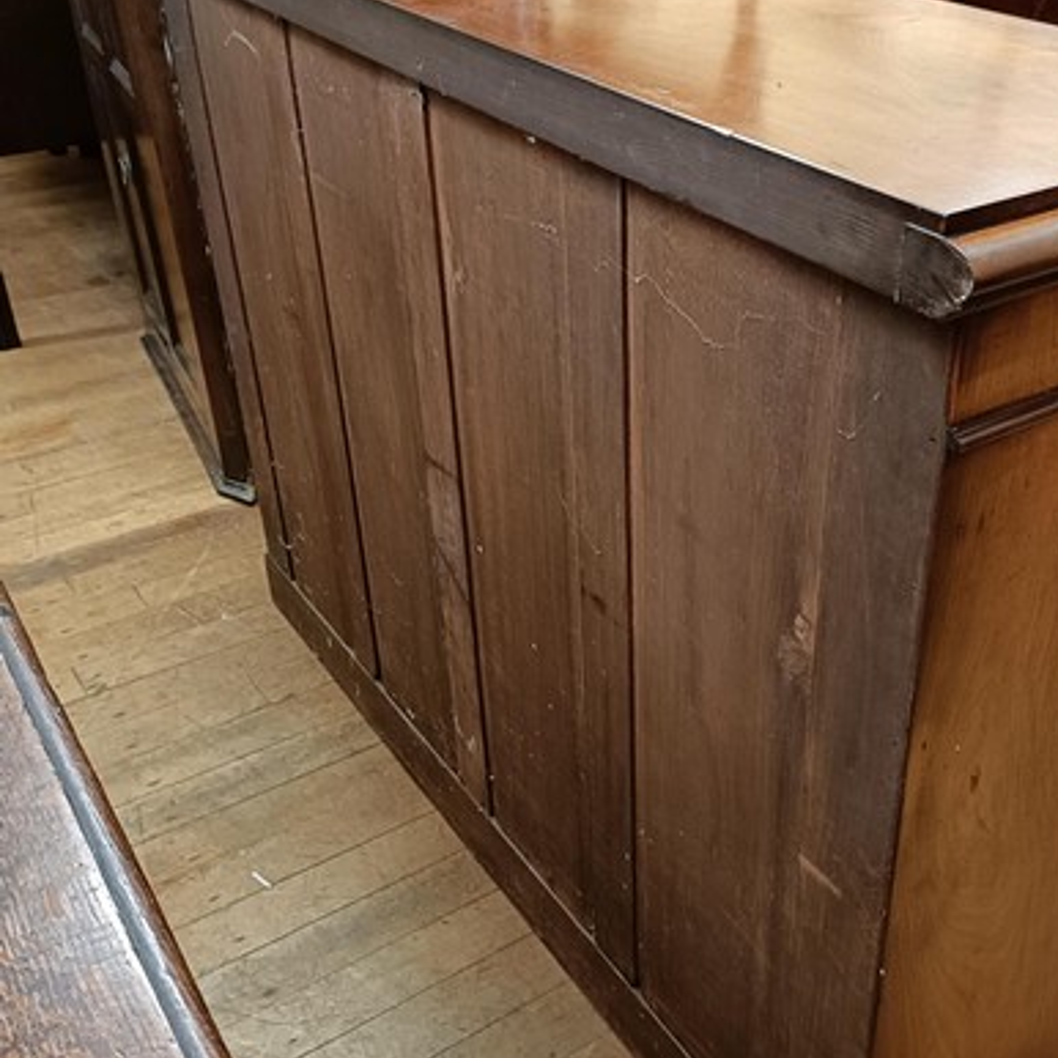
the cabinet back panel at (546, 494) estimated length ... 0.7 meters.
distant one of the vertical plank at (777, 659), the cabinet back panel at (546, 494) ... The cabinet back panel.
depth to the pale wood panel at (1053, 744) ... 1.6 meters.
